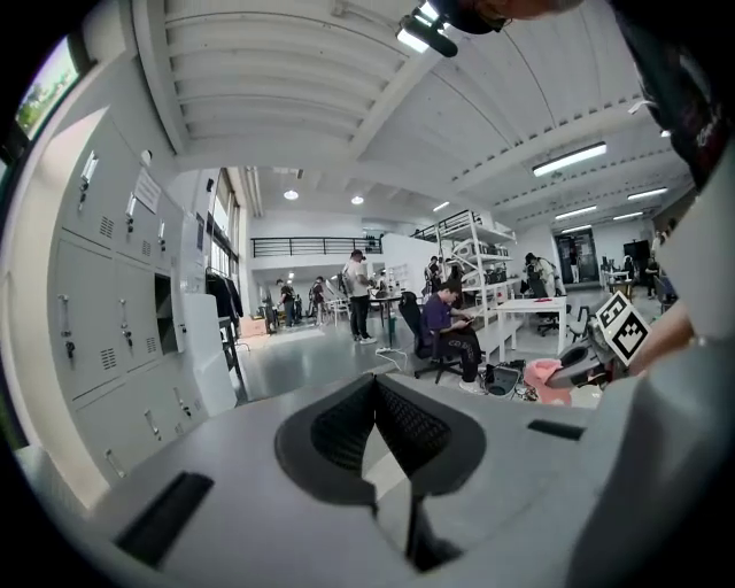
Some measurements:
The range from the camera to the spot at (519,335) is 248 centimetres.
The camera's distance to the spot at (349,134) comes out to 152 centimetres.
In this image, the depth of the spot at (221,244) is roughly 312 centimetres.
Of the spot at (519,340) and the spot at (325,324), the one in front from the camera's view is the spot at (519,340).
The camera is separated from the spot at (271,314) by 495 centimetres.
